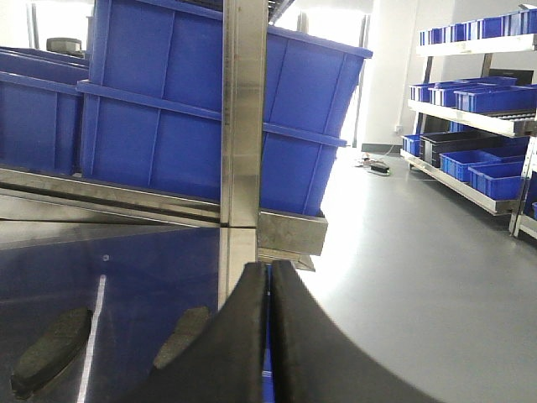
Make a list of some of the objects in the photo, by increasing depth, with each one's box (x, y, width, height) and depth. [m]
large blue plastic bin: [90, 0, 282, 137]; 0.685 m
large blue plastic bin: [78, 81, 268, 134]; 0.727 m
blue plastic tray: [0, 72, 82, 103]; 0.747 m
blue plastic tray: [0, 51, 88, 34]; 0.938 m
large blue plastic bin: [0, 46, 89, 20]; 1.166 m
blue plastic tray: [468, 162, 56, 38]; 3.023 m

